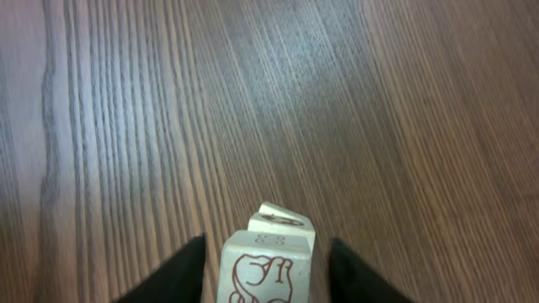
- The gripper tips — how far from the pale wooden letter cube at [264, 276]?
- 8 mm
